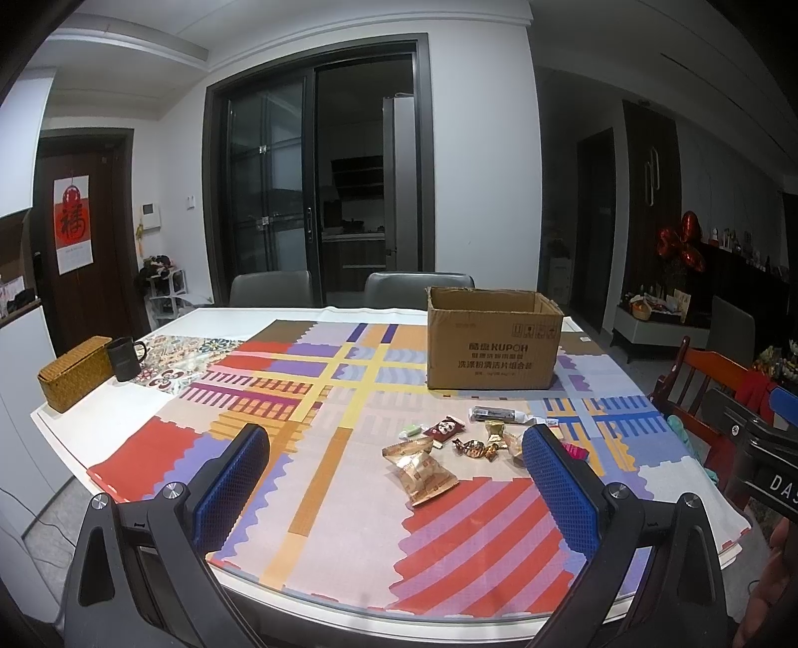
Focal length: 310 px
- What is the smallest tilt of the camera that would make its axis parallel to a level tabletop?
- 21°
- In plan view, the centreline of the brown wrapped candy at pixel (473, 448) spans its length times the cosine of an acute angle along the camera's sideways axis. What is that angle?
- 11°
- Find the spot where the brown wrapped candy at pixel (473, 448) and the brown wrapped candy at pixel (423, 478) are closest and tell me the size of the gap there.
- 4 cm
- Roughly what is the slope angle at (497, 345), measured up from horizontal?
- 88°
